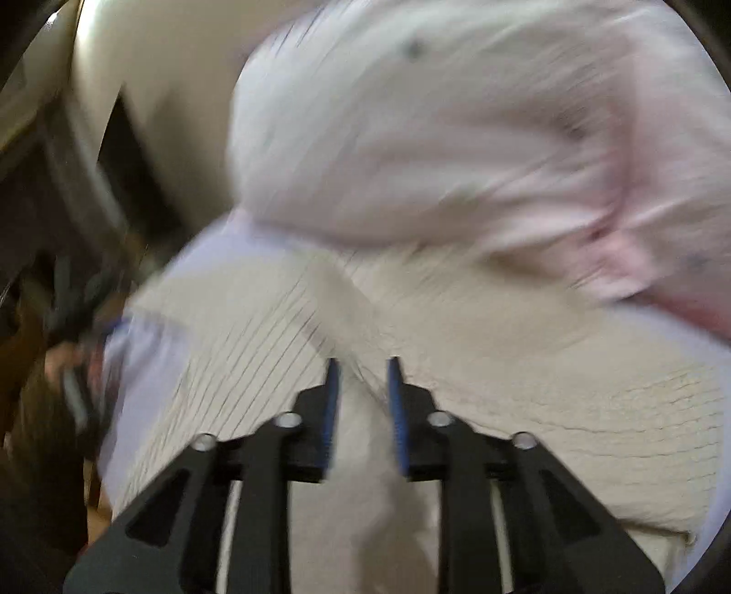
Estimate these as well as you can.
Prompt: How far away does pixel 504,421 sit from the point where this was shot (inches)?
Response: roughly 6.4 inches

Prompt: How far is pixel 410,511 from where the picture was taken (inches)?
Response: roughly 5.8 inches

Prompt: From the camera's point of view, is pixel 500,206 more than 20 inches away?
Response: no

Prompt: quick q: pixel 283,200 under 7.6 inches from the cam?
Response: no

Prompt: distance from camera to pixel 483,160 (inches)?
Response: roughly 7.2 inches

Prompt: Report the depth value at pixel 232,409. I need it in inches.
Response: roughly 9.0 inches

